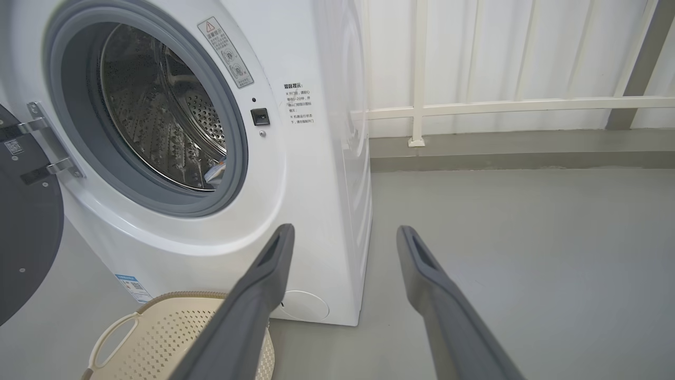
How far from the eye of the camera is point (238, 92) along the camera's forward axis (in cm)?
32.6

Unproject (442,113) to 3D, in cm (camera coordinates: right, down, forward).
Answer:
(42.8, -30.1, 103.7)

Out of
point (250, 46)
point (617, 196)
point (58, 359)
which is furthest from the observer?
point (617, 196)

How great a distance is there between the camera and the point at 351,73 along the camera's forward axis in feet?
1.449

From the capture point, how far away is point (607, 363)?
0.414 metres

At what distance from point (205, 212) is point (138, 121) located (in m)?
0.291

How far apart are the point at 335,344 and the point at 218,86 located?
503 mm

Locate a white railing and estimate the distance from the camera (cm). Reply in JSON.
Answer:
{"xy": [474, 105], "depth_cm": 102.3}

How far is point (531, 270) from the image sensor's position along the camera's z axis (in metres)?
0.608

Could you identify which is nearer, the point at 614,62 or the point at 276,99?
the point at 276,99

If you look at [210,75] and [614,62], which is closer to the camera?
[210,75]

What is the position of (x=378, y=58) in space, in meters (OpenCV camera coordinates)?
(0.164, -0.501, 0.994)

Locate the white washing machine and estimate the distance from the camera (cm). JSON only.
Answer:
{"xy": [317, 174], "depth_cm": 34.7}

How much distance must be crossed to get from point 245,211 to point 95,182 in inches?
11.77

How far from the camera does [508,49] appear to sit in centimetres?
93.8

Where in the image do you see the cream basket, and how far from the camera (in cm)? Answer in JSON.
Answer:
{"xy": [153, 337], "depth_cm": 50.1}

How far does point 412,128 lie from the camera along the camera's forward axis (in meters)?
1.118

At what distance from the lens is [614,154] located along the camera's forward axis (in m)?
0.942

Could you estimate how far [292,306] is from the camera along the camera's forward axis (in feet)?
1.696

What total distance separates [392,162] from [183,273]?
0.825 metres
